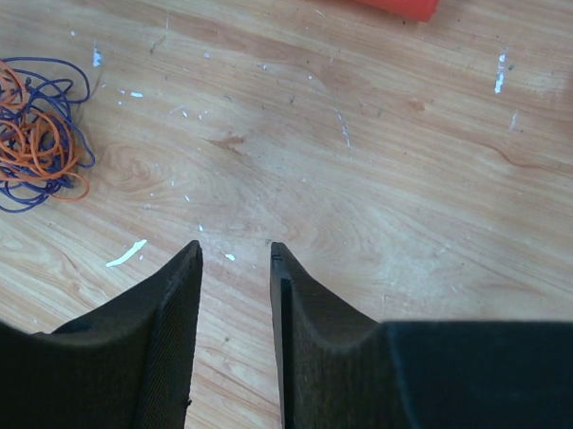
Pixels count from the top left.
How far ahead of the fingertips, along the gripper's axis, is the white scrap @ 141,243? No need to be exact.
69 millimetres
The white scrap @ 141,243, left of the hand or right of it?
left
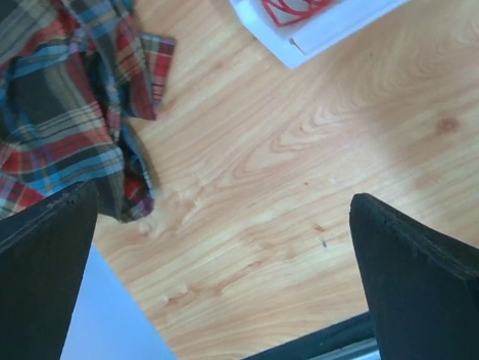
How far ahead of the fingertips, along the gripper's axis, is the plaid shirt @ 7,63? No need to be exact.
173 millimetres
The white bin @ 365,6, left of the hand or right of it?
right
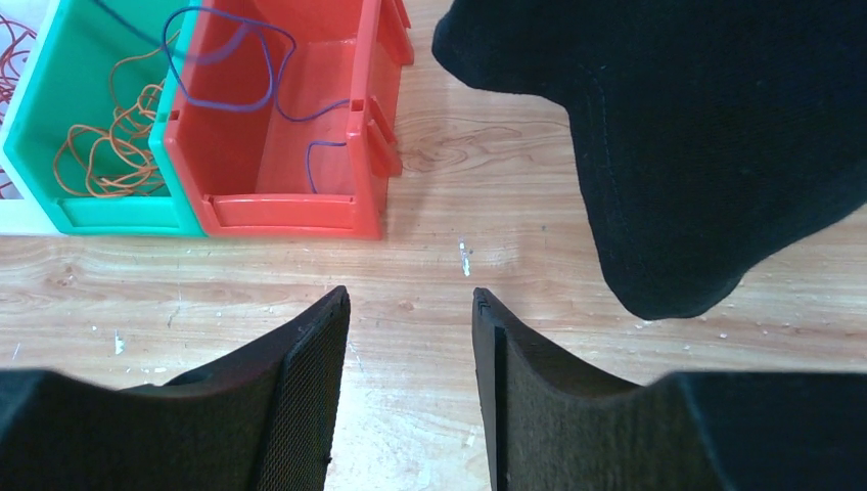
The black garment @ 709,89, left of the hand or right of it?
right
